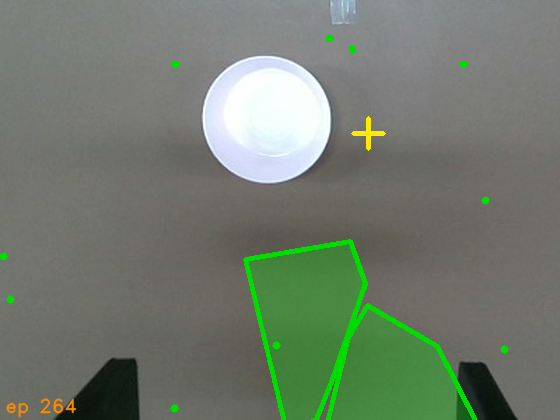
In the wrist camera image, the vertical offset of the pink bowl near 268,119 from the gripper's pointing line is 8 cm up.
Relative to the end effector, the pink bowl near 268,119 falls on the left.
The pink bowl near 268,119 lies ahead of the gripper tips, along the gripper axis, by 39 cm.
